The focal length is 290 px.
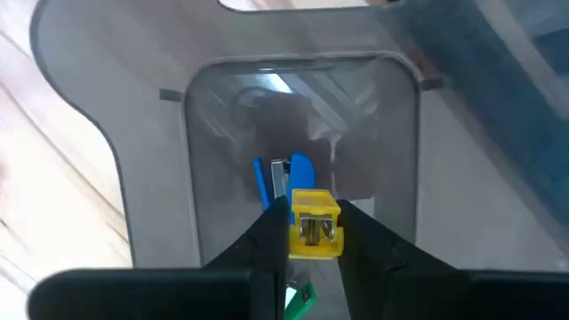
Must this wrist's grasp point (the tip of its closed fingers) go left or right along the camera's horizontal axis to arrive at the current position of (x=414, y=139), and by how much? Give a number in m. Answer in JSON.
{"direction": "right", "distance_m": 0.057}

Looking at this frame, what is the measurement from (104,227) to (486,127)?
8.30 inches

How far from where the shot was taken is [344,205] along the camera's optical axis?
0.328ft

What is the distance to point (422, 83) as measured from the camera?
147 mm

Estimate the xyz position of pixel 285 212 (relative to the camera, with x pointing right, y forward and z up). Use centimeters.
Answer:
(0.0, 9.3, -1.6)

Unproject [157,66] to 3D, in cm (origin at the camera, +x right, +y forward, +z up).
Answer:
(-6.3, 14.3, 4.7)

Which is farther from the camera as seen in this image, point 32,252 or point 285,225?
point 32,252

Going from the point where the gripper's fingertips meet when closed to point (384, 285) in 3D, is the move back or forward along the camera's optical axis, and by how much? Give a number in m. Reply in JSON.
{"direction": "back", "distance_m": 0.048}

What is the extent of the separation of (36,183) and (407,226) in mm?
199

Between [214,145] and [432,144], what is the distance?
0.11 m

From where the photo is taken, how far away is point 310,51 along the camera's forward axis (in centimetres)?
14.4

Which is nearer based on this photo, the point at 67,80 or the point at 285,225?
the point at 285,225

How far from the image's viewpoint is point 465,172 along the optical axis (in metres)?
0.16

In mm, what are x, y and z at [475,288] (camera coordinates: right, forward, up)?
(24, 37, -16)

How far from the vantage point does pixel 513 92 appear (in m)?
0.15

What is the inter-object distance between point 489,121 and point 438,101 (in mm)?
30

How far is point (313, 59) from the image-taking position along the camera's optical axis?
145 mm

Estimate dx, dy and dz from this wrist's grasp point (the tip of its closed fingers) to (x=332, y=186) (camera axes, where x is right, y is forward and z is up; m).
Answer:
(0.015, 0.045, 0.005)

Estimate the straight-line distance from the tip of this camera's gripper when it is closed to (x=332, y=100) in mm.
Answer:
64

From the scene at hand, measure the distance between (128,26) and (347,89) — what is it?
0.367 ft

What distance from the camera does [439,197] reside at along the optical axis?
157 mm

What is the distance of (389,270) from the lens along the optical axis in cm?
5.9

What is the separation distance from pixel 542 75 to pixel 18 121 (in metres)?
0.27

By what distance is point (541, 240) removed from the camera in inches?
6.42
